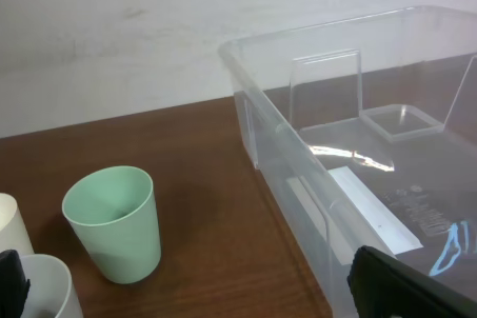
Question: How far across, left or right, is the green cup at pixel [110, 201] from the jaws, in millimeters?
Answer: Left: 79 millimeters.

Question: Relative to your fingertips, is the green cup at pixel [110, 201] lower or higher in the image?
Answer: Higher.

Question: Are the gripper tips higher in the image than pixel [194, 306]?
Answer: Yes.

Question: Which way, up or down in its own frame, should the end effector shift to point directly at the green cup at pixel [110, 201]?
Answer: Down.

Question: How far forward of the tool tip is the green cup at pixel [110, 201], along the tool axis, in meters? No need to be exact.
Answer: Approximately 0.20 meters.

